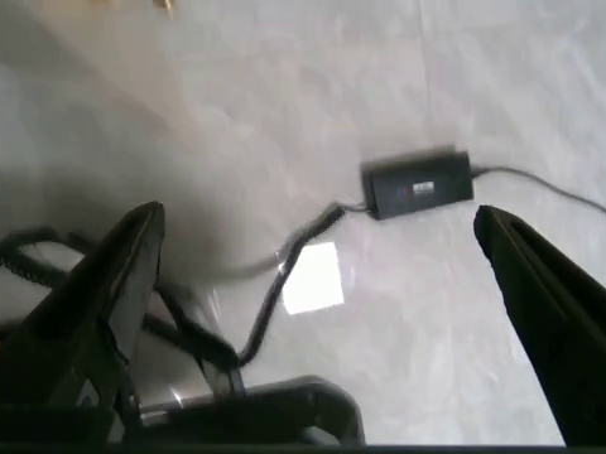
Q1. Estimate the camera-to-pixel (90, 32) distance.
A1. 68.9cm.

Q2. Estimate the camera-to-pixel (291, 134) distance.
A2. 78.8cm.

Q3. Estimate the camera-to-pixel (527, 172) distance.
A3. 90.4cm.

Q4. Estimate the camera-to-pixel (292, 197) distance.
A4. 81.4cm.

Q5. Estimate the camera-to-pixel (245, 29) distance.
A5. 74.0cm.

